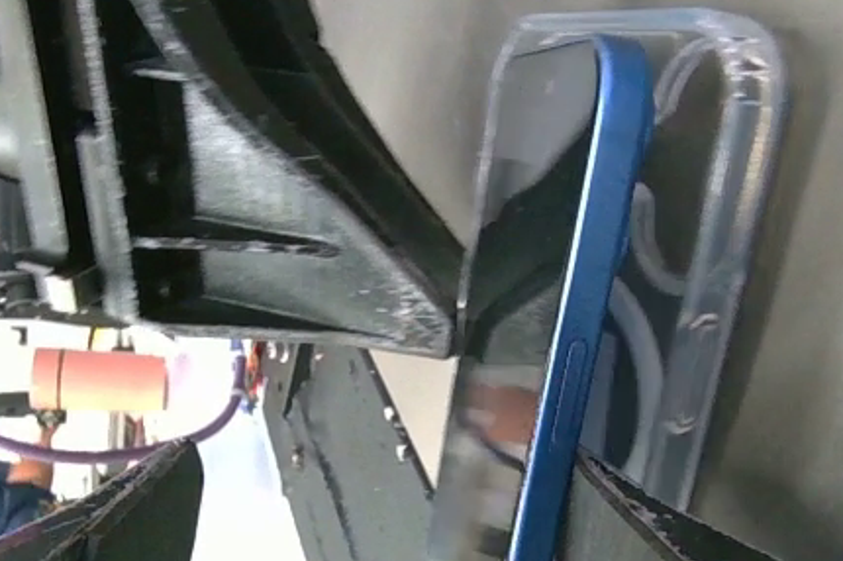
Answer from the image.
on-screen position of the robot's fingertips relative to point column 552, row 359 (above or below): below
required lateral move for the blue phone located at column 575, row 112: right
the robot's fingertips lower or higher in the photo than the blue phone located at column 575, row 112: lower
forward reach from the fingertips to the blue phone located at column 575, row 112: 0.032 metres
